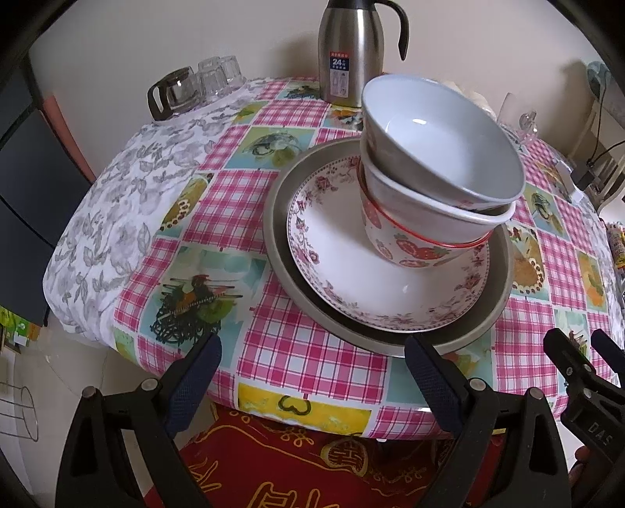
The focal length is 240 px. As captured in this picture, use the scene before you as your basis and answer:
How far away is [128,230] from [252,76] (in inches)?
21.55

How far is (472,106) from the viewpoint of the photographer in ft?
0.388

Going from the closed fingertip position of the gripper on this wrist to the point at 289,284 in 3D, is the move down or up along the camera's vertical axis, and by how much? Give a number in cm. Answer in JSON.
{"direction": "up", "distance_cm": 2.4}

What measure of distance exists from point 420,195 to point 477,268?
115 mm

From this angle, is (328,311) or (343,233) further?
(343,233)

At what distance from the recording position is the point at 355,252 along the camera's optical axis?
7.87 inches

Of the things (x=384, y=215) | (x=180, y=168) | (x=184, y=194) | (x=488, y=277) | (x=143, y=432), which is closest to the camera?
(x=143, y=432)

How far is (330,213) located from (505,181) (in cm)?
15.3

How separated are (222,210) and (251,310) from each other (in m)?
0.139

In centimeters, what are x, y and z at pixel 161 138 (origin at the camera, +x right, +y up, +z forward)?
(-32.9, 28.6, 39.2)

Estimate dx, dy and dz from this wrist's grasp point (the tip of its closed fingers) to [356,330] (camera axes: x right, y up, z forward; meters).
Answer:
(0.029, -0.005, 0.017)

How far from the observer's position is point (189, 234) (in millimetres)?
262

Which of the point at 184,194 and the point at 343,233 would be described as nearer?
the point at 343,233

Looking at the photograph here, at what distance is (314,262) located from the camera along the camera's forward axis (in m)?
0.189

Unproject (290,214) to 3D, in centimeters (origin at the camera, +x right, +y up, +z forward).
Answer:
(-1.7, 4.3, 18.9)

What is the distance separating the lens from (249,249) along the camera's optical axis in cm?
24.8

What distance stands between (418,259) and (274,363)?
0.457 ft

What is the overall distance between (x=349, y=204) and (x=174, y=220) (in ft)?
0.726

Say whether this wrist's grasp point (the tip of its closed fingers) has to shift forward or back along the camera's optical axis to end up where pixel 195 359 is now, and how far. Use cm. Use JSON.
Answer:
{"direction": "back", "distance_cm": 4.8}

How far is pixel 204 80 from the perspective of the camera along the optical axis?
37.1 centimetres

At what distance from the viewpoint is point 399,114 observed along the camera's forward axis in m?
0.133

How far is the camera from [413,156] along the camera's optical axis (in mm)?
90

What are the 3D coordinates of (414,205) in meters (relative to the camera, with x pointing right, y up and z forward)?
(0.054, 0.033, 0.115)

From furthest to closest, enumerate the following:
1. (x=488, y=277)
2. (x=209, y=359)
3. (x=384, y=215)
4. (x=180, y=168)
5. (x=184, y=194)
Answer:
(x=180, y=168)
(x=184, y=194)
(x=488, y=277)
(x=384, y=215)
(x=209, y=359)

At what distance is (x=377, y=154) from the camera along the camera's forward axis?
11.2 cm

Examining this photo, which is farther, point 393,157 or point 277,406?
point 277,406

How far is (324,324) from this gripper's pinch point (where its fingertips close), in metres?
0.019
